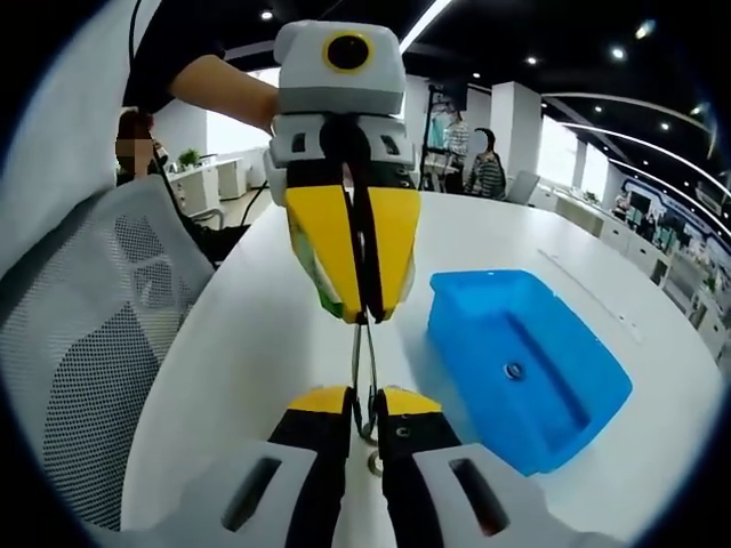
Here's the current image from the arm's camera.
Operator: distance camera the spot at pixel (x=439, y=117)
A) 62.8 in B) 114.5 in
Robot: A)
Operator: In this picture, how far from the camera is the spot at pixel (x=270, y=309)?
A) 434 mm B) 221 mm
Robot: B)
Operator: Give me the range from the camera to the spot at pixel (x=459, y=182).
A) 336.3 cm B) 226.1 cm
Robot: B)
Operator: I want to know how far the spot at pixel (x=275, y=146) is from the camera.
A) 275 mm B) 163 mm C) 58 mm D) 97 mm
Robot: D)
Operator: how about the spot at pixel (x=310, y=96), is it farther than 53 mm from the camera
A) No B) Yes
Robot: B)
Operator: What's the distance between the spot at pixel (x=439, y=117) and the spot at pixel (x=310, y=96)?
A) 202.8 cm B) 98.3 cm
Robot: A)
